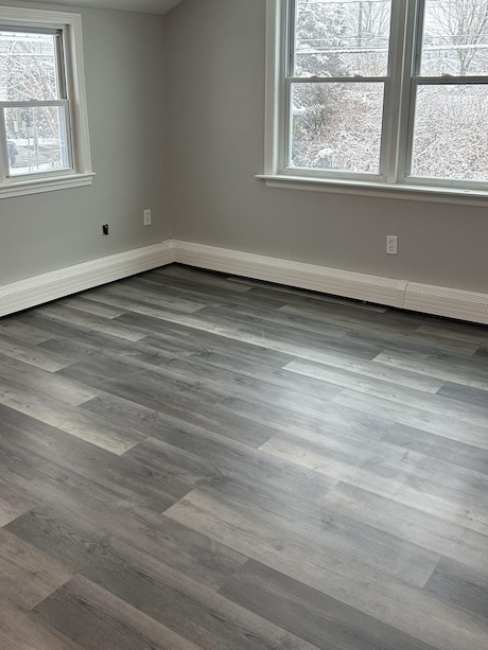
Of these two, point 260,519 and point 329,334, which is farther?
point 329,334

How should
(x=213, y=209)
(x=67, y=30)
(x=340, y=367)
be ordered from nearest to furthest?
1. (x=340, y=367)
2. (x=67, y=30)
3. (x=213, y=209)

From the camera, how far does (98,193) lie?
4.72m

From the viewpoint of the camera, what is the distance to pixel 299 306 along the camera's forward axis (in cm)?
442

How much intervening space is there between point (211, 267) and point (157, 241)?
20.8 inches

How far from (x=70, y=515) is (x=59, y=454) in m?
0.41

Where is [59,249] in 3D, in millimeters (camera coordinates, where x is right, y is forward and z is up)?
(-1281, 4529, 525)

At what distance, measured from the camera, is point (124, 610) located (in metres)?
1.93

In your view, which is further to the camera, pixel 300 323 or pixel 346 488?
pixel 300 323

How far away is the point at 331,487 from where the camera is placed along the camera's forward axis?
250cm

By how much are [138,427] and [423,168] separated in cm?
250

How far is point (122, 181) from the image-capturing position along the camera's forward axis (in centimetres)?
491

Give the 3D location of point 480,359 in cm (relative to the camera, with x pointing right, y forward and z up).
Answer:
(127, 362, -19)

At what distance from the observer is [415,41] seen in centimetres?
395

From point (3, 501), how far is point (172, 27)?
150 inches

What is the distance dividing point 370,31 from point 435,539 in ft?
10.4

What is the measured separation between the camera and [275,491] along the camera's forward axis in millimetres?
2475

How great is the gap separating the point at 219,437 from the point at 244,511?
0.50 meters

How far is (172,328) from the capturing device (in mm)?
4021

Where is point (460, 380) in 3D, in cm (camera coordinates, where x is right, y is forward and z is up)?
(109, 338, -27)

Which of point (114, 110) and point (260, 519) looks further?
point (114, 110)

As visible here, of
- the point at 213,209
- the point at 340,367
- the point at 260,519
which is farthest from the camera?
the point at 213,209

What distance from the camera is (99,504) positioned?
239cm
